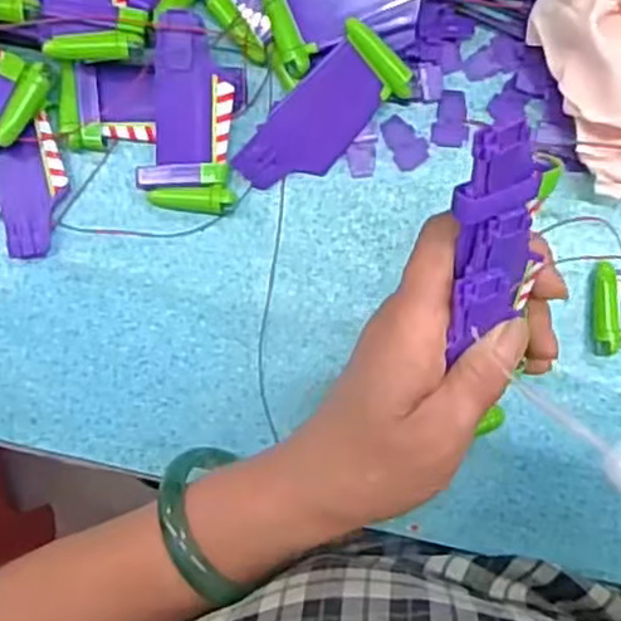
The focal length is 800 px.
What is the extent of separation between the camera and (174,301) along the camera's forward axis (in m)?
0.41

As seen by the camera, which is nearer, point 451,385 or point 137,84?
point 451,385

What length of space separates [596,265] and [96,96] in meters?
0.26

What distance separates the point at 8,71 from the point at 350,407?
237 mm

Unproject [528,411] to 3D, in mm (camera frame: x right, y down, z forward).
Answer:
(107, 50, 389)

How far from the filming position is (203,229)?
1.324 feet

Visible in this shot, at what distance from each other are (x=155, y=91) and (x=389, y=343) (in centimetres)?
18.8

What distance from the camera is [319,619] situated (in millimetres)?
284

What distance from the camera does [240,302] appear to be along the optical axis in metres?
0.40

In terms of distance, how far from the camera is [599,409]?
385 millimetres

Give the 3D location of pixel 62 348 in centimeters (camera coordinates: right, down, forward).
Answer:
(-12.6, 2.0, 41.1)

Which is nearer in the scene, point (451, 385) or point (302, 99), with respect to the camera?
point (451, 385)

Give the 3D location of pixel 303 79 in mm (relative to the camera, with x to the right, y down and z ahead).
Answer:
(-3, -108, 382)

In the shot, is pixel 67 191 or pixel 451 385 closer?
pixel 451 385

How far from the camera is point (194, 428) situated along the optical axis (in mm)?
406

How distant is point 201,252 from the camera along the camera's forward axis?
405 millimetres

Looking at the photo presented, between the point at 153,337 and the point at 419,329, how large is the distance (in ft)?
0.56

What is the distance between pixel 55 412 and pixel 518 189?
0.864 ft

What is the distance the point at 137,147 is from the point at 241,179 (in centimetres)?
5.6

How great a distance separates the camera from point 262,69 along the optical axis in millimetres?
392

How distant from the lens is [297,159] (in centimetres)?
39.4
